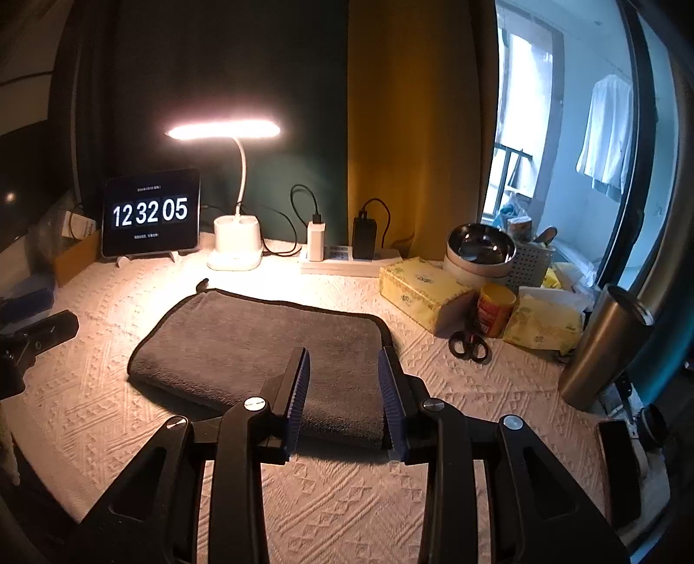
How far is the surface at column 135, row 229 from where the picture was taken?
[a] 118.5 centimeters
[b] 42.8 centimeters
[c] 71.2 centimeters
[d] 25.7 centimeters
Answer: b
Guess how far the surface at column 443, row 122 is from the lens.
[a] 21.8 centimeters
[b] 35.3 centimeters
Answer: b
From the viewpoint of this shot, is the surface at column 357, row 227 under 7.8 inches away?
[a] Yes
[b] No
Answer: b
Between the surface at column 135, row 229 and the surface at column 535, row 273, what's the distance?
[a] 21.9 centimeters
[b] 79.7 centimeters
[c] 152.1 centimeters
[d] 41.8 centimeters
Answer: b
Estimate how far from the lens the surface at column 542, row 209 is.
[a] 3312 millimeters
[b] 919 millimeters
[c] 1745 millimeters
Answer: c
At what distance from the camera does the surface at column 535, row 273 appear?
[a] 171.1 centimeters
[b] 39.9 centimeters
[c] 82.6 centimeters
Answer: b
